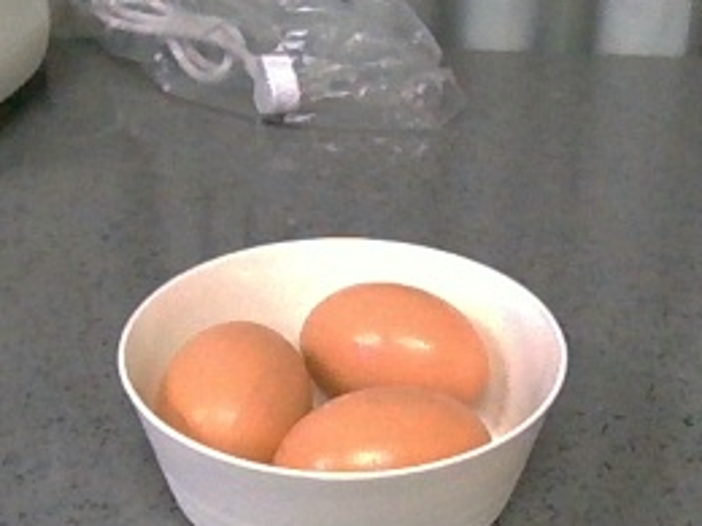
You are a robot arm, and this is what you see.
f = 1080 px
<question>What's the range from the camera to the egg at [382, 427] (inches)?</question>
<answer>It's roughly 10.1 inches from the lens.</answer>
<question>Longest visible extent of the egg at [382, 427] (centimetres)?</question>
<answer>around 4.7 centimetres</answer>
